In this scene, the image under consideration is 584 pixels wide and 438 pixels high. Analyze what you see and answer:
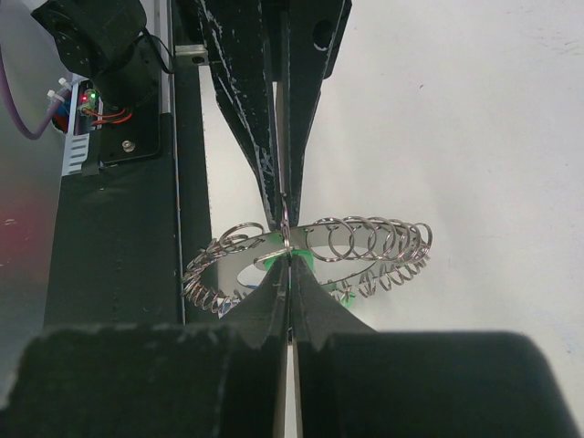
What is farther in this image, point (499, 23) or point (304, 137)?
point (499, 23)

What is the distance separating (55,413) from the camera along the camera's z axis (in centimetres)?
2.9

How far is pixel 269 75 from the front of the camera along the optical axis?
126 mm

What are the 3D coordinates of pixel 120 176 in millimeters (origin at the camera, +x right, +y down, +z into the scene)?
(-193, -53, 398)

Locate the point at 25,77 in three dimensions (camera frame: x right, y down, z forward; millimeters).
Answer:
(-365, -200, 480)

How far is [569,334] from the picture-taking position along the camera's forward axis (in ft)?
1.022

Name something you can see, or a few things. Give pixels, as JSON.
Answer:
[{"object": "green key", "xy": [271, 262]}, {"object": "keyring", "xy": [364, 247]}]

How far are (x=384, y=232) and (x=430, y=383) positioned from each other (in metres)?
0.146

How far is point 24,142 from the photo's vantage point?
43.1cm

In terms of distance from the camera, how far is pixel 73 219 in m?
0.378

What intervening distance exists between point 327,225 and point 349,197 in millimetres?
222

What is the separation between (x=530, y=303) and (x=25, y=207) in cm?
52.9

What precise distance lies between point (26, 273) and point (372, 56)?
47.1cm

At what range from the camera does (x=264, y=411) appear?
0.185 feet

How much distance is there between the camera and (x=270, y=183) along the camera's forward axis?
14.9 centimetres

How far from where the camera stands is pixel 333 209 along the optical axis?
0.371 meters

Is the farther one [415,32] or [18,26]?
[18,26]

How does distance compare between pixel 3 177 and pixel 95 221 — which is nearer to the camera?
pixel 95 221
